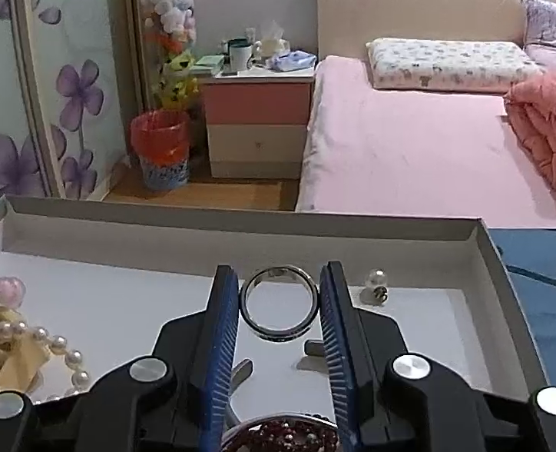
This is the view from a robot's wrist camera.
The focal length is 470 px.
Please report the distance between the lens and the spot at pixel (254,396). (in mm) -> 208
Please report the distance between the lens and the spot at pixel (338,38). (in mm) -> 1927
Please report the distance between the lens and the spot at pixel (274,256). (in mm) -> 287
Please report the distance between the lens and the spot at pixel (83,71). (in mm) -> 1691
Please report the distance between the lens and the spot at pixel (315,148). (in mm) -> 1236
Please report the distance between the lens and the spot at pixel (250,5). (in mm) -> 1973
